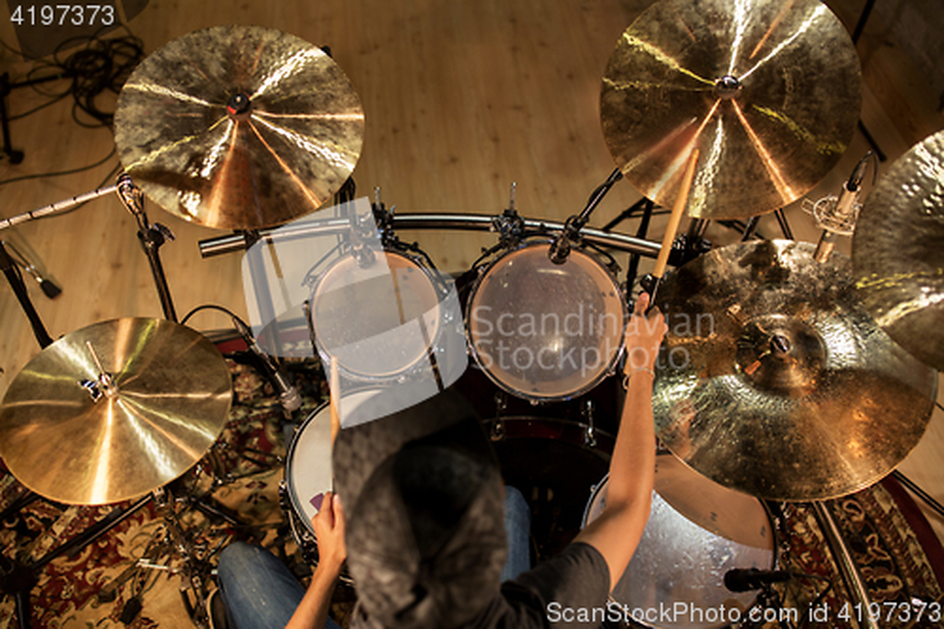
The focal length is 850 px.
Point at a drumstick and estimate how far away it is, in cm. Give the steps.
Position in the image: (674, 223)
Endpoints: (650, 306), (697, 150)
Span in the image = sqrt((697 - 650)^2 + (306 - 150)^2) = 163 px
True span ≈ 28.9 cm
Depth = focal length * true span / span in the image = 850 * 28.9 / 163 = 150.7 cm
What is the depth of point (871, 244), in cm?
147.1
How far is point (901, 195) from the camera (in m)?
1.470
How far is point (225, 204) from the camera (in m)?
1.815
